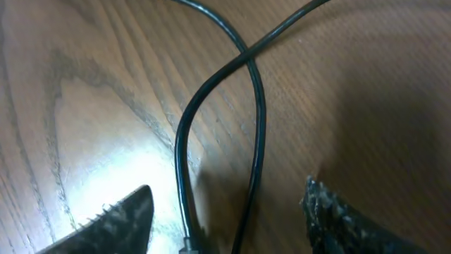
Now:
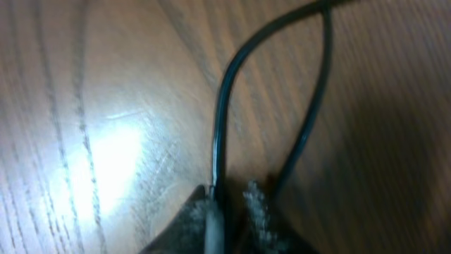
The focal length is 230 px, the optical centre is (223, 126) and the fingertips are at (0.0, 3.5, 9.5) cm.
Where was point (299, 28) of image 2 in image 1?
[231, 81]
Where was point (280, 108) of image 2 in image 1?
[232, 153]
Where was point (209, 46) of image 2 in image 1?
[160, 115]
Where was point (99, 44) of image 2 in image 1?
[68, 131]
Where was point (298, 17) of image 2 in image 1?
[228, 73]
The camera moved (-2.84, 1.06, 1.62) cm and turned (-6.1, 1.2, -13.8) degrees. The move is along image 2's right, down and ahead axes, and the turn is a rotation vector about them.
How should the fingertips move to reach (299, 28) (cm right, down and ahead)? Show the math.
Same point in image 1: (231, 81)
Lens distortion: small
With the camera's turn undone = (231, 81) rotated by (6.1, -1.2, 13.8) degrees = (240, 58)
Parallax in x = 240 - 299 = -59 px
Pixels from centre = 240 - 223 = 17 px
Depth = (focal length * move right - pixels from centre * move ahead) / parallax = (230 * (-2.84) - 17 * 1.62) / (-59) = (-653.2 - 27.54) / (-59) = -680.74 / (-59) = 11.5 cm
Right of the camera = (x - centre x) * depth / focal length = (299 - 223) * 11.5 / 230 = 3.8 cm
Down from the camera = (y - centre y) * depth / focal length = (28 - 126) * 11.5 / 230 = -4.9 cm
Offset = (right, down, depth) - fingertips = (3.8, -4.9, 11.5) - (0.0, 3.5, 9.5) = (3.8, -8.4, 2.0) cm
If I closed now, would that point be between the fingertips? no
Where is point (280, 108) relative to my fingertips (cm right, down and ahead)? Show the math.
Same point in image 1: (232, 153)
Lens distortion: small
With the camera's turn undone = (232, 153) rotated by (6.1, -1.2, 13.8) degrees = (223, 129)
Parallax in x = 223 - 280 = -57 px
Pixels from centre = 223 - 223 = 0 px
Depth = (focal length * move right - pixels from centre * move ahead) / parallax = (230 * (-2.84) - 0 * 1.62) / (-57) = (-653.2 - 0) / (-57) = -653.2 / (-57) = 11.5 cm
Right of the camera = (x - centre x) * depth / focal length = (280 - 223) * 11.5 / 230 = 2.9 cm
Down from the camera = (y - centre y) * depth / focal length = (108 - 126) * 11.5 / 230 = -0.9 cm
Offset = (right, down, depth) - fingertips = (2.9, -0.9, 11.5) - (0.0, 3.5, 9.5) = (2.9, -4.4, 2.0) cm
If I closed now, would that point be between the fingertips? no
